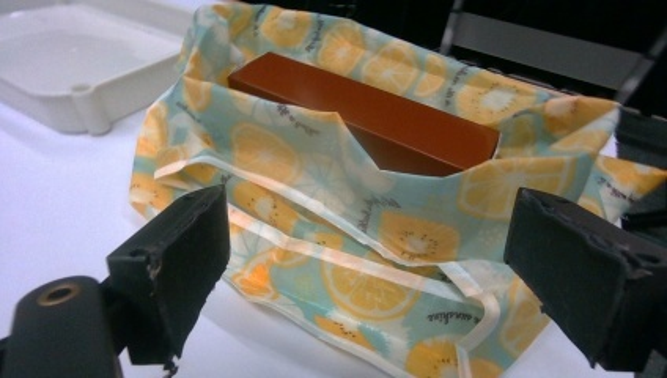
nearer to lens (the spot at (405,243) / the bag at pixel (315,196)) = the spot at (405,243)
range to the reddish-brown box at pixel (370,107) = 223mm
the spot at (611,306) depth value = 63mm
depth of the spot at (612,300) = 62mm
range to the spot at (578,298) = 70mm
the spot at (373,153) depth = 215mm
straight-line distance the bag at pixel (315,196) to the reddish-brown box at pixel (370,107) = 71mm
